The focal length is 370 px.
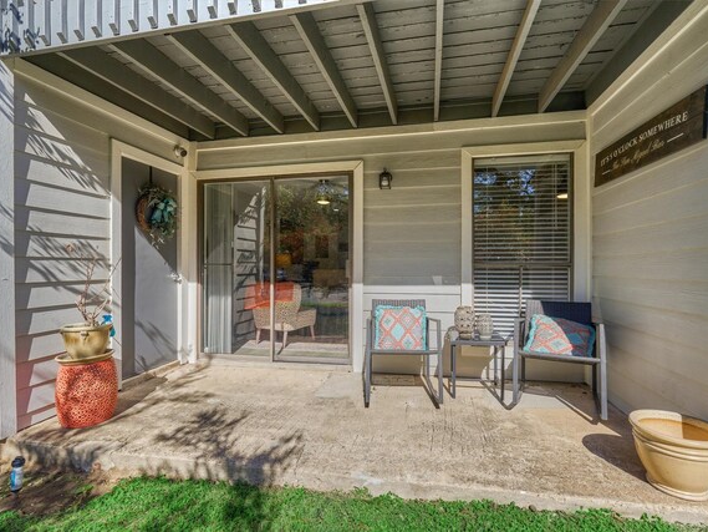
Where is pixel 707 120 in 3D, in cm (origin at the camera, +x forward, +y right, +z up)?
(196, 192, 79)

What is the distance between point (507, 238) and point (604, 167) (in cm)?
101

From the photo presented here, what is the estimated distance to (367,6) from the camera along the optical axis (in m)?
2.31

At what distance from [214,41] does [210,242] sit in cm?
224

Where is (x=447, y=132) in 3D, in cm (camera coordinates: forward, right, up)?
(374, 95, 135)

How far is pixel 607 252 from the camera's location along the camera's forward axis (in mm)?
3091

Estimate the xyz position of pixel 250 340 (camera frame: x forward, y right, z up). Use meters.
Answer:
(4.32, -1.19, -0.86)

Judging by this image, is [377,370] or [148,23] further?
[377,370]

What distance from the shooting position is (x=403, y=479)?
1969mm

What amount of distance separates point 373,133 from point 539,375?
2.96m

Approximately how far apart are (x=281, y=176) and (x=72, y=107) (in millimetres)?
1854

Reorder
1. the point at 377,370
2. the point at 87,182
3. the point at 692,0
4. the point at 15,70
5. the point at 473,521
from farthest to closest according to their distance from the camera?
1. the point at 377,370
2. the point at 87,182
3. the point at 15,70
4. the point at 692,0
5. the point at 473,521

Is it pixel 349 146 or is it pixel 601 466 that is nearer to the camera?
pixel 601 466

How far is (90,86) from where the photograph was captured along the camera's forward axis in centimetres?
305

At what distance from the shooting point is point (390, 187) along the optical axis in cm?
384

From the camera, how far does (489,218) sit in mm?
3721

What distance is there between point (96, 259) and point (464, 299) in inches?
130

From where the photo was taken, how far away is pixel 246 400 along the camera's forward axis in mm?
3155

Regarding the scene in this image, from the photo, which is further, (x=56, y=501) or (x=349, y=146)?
(x=349, y=146)

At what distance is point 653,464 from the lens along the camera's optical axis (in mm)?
1830

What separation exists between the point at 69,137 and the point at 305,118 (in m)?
2.03

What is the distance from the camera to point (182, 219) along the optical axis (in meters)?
4.19

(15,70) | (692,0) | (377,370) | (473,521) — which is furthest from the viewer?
(377,370)
